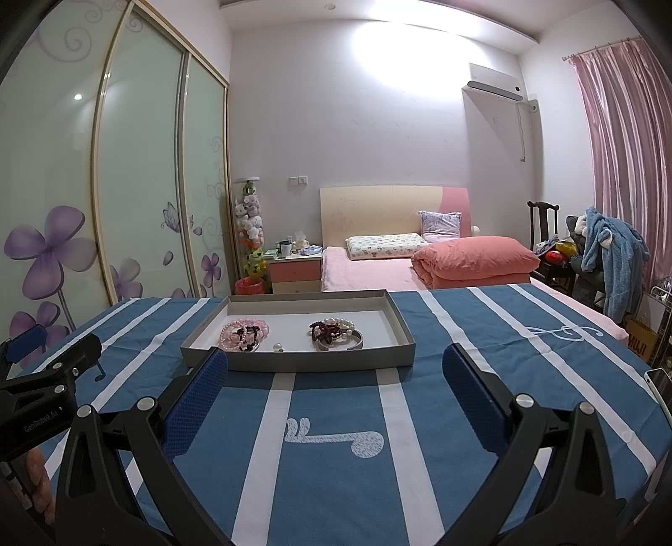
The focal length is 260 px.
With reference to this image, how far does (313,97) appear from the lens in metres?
2.07

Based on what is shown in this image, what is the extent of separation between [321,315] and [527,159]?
10.559ft

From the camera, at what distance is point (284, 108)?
2098mm

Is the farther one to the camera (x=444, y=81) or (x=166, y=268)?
(x=444, y=81)

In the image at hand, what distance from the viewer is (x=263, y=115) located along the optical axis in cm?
210.8

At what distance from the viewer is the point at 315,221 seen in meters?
2.41

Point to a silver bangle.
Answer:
[360,344]

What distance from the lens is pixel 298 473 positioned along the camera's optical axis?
17.5 centimetres

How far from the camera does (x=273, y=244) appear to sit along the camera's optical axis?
245.0cm

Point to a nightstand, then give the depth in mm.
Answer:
(294, 269), 2161 mm

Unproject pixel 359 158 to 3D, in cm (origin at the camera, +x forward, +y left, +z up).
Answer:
(225.7, -22.1, 106.9)

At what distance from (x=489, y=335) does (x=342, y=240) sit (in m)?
2.06

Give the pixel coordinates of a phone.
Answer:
(659, 382)

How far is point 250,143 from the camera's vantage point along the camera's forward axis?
7.156 ft

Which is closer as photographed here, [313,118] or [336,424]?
[336,424]

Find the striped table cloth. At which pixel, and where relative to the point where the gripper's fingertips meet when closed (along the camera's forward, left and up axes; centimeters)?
(336, 441), offset (8.3, 0.1, -12.5)

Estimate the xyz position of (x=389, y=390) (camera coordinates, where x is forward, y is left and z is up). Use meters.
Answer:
(0.278, -0.062, -0.138)

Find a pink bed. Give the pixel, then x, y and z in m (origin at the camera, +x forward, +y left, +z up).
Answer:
(371, 274), at (1.679, -0.230, -0.007)

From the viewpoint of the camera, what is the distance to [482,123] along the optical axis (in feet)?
7.01

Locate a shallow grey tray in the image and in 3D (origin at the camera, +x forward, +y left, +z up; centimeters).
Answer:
(294,362), at (31.1, 5.3, -11.2)

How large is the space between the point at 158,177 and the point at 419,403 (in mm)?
1661

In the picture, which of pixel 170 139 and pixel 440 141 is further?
pixel 440 141

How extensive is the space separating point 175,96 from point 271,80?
1161 millimetres
